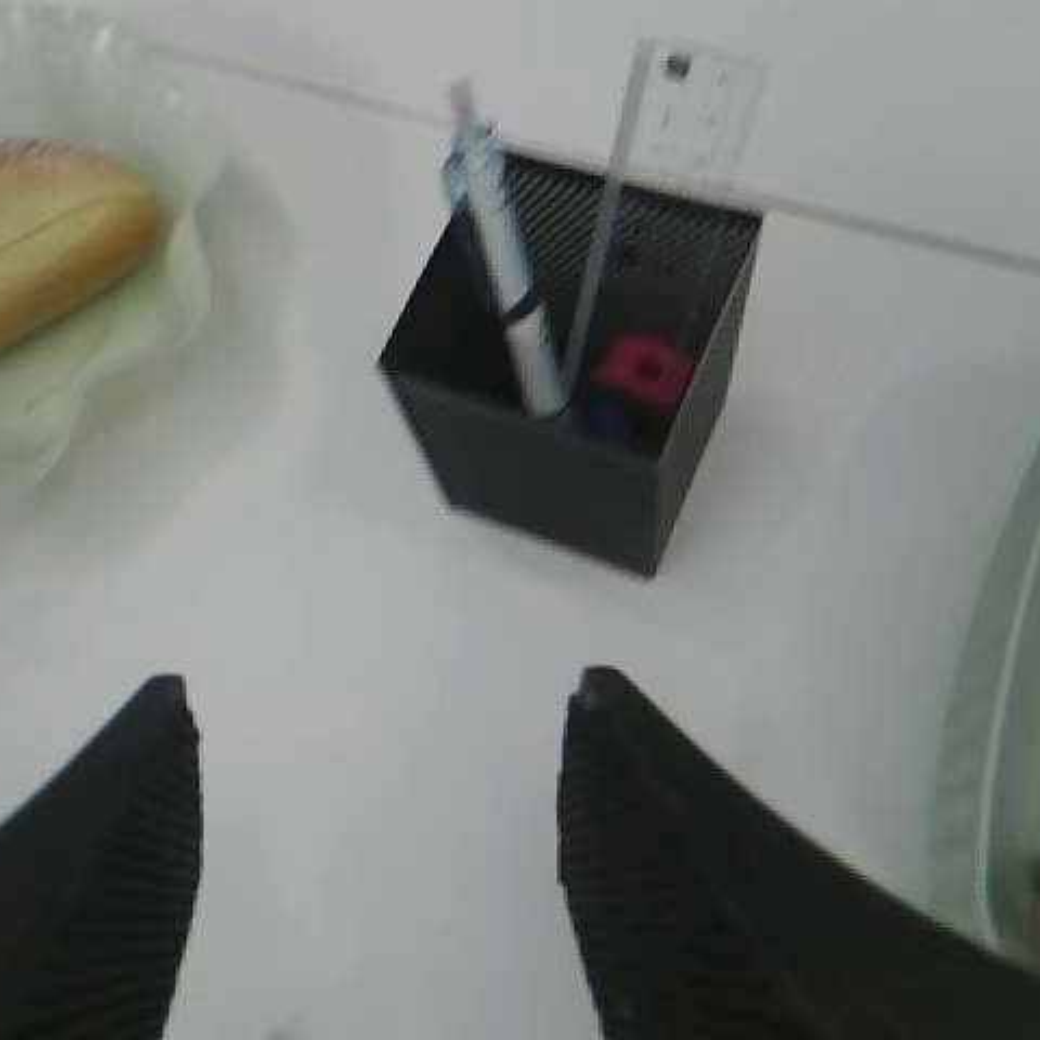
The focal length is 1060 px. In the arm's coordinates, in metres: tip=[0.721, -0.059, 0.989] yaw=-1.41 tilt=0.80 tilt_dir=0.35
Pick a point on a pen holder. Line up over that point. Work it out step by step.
Pen holder: pixel (594, 477)
Going straight down, the gripper lands at: (497, 808)
Offset right in the picture: about 0.033 m
Offset up in the picture: about 0.073 m
Picture right, in the arm's axes = (cos(yaw), sin(yaw)) = (cos(-1.41), sin(-1.41)) = (0.160, -0.987)
Picture up, in the arm's axes = (-sin(yaw), cos(yaw)) = (0.987, 0.160)
Move = offset right * picture right + offset up * picture up = 0.033 * (0.160, -0.987) + 0.073 * (0.987, 0.160) = (0.077, -0.021) m
New position = tip + move = (0.721, -0.059) + (0.077, -0.021) = (0.798, -0.080) m
Distance to move = sqrt(0.077^2 + (-0.021)^2) = 0.080 m
Lined up to begin with (within 0.02 m)? 0.080 >= 0.02, so no
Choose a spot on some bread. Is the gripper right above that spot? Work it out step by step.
Bread: pixel (7, 232)
Going straight down, the gripper lands at: (497, 808)
Offset right in the picture: about -0.156 m
Offset up in the picture: about 0.189 m
Picture right, in the arm's axes = (cos(yaw), sin(yaw)) = (cos(-1.41), sin(-1.41)) = (0.160, -0.987)
Picture up, in the arm's axes = (-sin(yaw), cos(yaw)) = (0.987, 0.160)
Move = offset right * picture right + offset up * picture up = -0.156 * (0.160, -0.987) + 0.189 * (0.987, 0.160) = (0.162, 0.184) m
New position = tip + move = (0.721, -0.059) + (0.162, 0.184) = (0.883, 0.125) m
Distance to move = sqrt(0.162^2 + 0.184^2) = 0.245 m
Lined up (within 0.02 m)? 0.245 >= 0.02, so no
